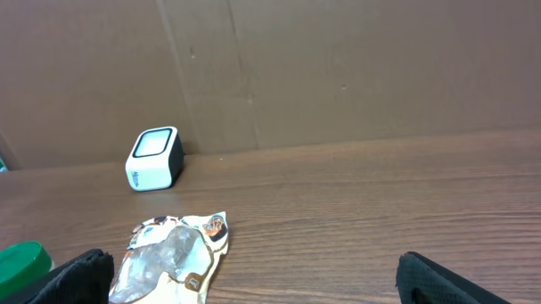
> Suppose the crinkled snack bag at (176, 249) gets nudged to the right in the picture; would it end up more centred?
Yes.
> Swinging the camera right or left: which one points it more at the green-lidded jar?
Left.
